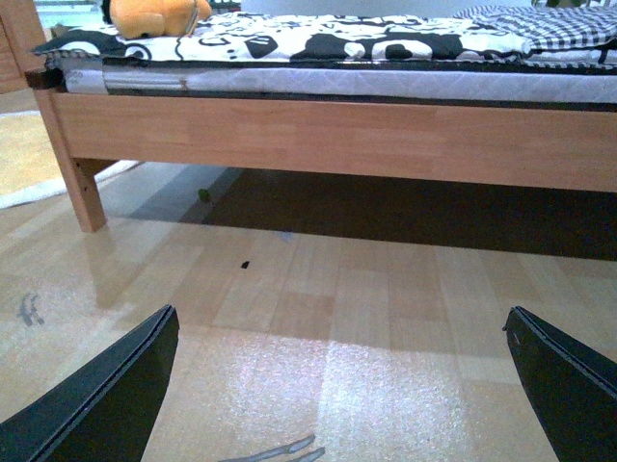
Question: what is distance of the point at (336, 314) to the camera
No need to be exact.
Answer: Roughly 34 in.

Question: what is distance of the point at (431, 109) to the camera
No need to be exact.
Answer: Roughly 33 in.

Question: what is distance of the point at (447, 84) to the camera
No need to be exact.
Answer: Roughly 32 in.

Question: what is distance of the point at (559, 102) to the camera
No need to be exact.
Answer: Roughly 32 in.

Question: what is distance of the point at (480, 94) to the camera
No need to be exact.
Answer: Roughly 32 in.

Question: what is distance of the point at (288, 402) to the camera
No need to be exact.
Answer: Roughly 27 in.

